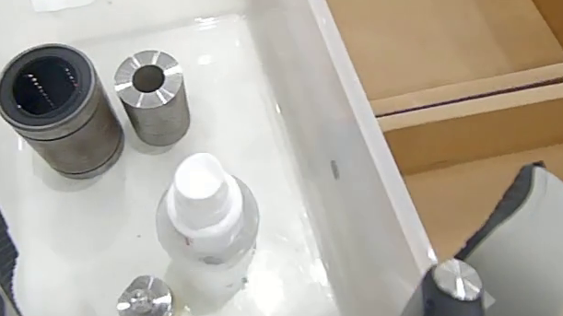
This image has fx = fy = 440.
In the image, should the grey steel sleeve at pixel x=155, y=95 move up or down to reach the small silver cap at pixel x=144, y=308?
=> down
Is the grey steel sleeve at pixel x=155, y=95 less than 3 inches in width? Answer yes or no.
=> yes
